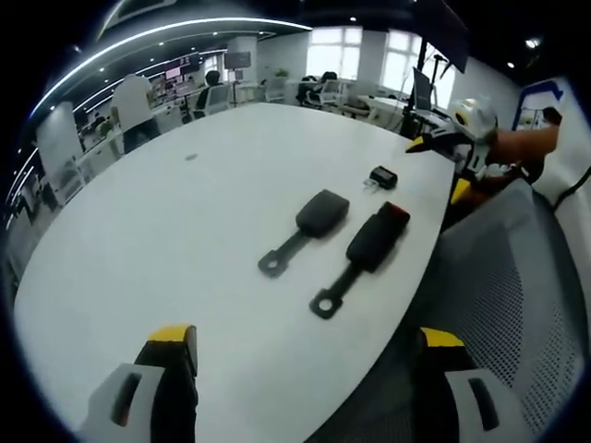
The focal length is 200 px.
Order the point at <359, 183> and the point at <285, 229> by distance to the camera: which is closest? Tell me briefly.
It's the point at <285, 229>.
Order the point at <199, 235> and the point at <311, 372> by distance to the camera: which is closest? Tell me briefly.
It's the point at <311, 372>.
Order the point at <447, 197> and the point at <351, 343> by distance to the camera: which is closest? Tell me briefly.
It's the point at <351, 343>.
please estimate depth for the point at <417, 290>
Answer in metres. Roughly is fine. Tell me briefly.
About 0.23 m from the camera.
